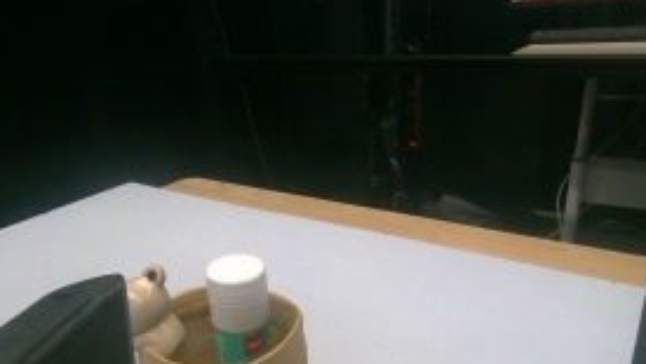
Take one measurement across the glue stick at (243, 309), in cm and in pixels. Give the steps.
True size: about 2.4 cm
Edges: (211, 312), (267, 308)
Size in pixels = sqrt((267 - 211)^2 + (312 - 308)^2) = 56 px
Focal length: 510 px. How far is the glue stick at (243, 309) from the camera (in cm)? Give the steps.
Distance from the camera = focal length * true size / size in pixels = 510 * 2.4 / 56 = 21.9 cm
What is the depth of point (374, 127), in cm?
193.8
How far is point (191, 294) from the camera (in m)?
0.260
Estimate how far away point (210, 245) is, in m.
0.500
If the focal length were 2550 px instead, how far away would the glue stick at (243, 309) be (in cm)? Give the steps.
Distance from the camera = focal length * true size / size in pixels = 2550 * 2.4 / 56 = 109.3 cm
